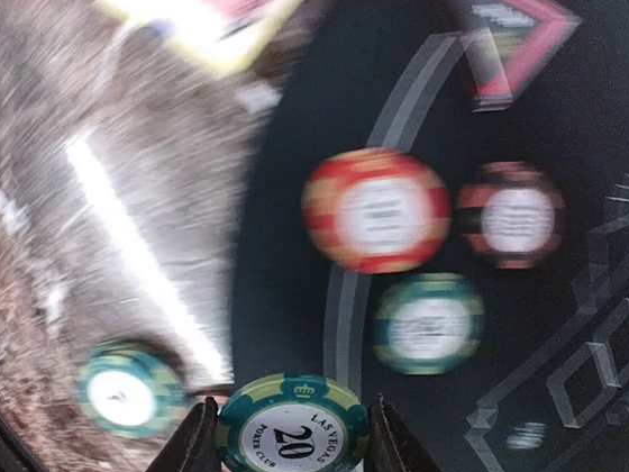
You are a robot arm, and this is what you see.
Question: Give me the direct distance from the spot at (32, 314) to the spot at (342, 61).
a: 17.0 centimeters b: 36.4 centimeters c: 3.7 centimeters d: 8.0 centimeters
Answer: a

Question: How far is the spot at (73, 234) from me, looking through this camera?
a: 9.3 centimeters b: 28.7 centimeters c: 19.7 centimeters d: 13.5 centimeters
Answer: d

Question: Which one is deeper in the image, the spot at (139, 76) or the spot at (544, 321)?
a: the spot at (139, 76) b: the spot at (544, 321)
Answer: b

